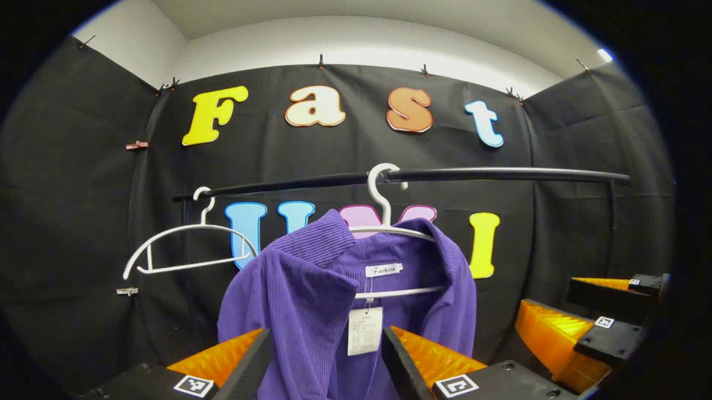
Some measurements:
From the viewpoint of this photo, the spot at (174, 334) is 63.3 cm away.
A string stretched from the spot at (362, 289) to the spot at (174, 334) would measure 102.4 cm.
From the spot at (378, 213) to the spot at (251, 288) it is 66.3 cm.
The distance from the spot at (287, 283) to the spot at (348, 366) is 21.2 cm.
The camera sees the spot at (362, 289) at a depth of 30.3 cm.
